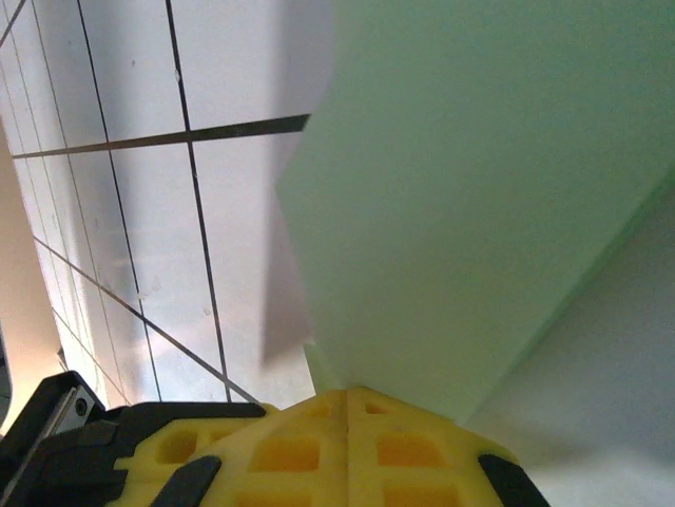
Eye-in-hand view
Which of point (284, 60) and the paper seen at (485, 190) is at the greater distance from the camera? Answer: Point (284, 60) is the farther one.
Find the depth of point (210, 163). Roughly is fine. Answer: Estimated at 143 mm.
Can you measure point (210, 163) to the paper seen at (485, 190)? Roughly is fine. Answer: The distance is about 102 mm.
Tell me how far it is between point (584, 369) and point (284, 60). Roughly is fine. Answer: I get 92 mm.
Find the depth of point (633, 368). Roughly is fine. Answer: That's 62 mm.
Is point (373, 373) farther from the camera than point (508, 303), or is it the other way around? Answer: Point (373, 373).
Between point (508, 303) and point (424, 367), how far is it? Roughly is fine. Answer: 25 mm or so.
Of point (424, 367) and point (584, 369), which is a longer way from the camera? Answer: Probably point (424, 367).
